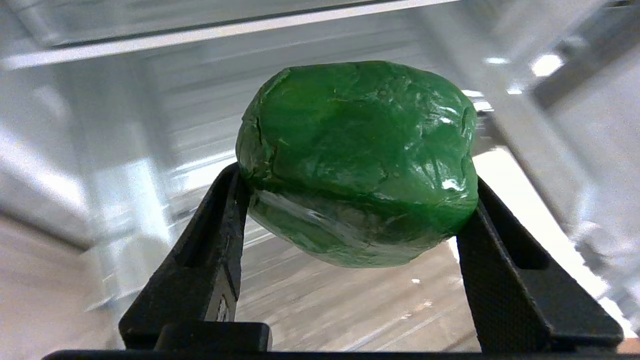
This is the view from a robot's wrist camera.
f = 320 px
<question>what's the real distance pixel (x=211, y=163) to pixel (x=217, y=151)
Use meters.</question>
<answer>0.013 meters</answer>
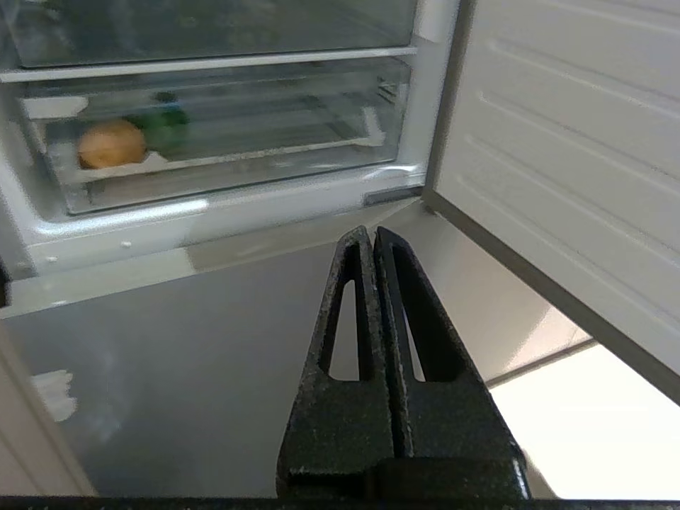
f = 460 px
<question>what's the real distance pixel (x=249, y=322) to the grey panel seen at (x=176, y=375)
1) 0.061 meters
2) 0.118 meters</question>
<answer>2) 0.118 meters</answer>
